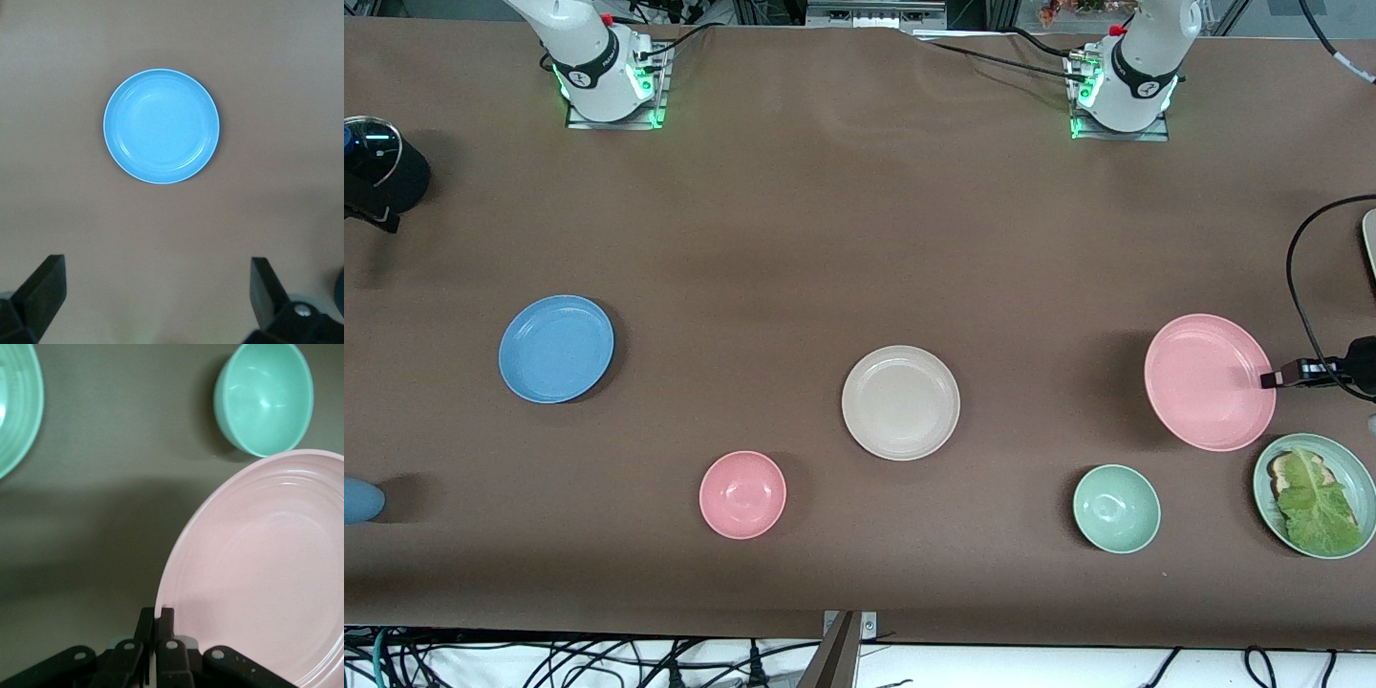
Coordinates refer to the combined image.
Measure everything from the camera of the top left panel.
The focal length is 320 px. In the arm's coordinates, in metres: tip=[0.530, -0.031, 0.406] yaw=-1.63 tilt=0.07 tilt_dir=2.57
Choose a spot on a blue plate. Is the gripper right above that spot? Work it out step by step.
Blue plate: at (161, 126)
Where the gripper would land: (181, 143)
Gap right in the image ~ -0.035 m
Gap up in the image ~ 0.031 m
Image right, in the arm's axes = (cos(yaw), sin(yaw)) = (cos(-1.63), sin(-1.63)) = (-0.059, -0.998)
Image up, in the arm's axes = (-sin(yaw), cos(yaw)) = (0.998, -0.059)
Move = gap right * image right + gap up * image up = -0.035 * (-0.059, -0.998) + 0.031 * (0.998, -0.059) = (0.033, 0.033) m
New position = tip + move = (0.530, -0.031) + (0.033, 0.033) = (0.563, 0.002) m
Length of the move = sqrt(0.033**2 + 0.033**2) = 0.047 m
Lined up (within 0.02 m)? 0.047 >= 0.02, so no
